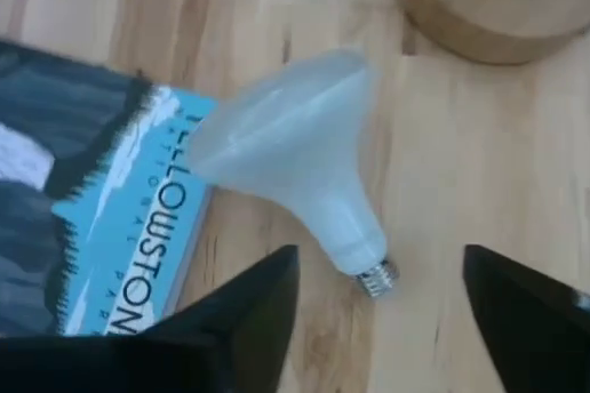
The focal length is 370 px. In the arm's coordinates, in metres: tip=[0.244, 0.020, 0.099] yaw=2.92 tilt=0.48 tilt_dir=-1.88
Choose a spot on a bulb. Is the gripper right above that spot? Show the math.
Bulb: pixel (273, 144)
Going straight down, the gripper lands at: (367, 250)
Error right in the picture ≈ -0.036 m
Error up in the picture ≈ 0.038 m
Picture right, in the arm's axes = (cos(yaw), sin(yaw)) = (cos(2.92), sin(2.92)) = (-0.976, 0.220)
Picture up, in the arm's axes = (-sin(yaw), cos(yaw)) = (-0.220, -0.976)
Move = error right × picture right + error up × picture up = -0.036 × (-0.976, 0.220) + 0.038 × (-0.220, -0.976) = (0.027, -0.045) m
New position = tip + move = (0.244, 0.020) + (0.027, -0.045) = (0.271, -0.025) m
Length of the move = √(0.027² + (-0.045)²) = 0.052 m
Lined up (within 0.02 m)? 0.052 ≥ 0.02, so no
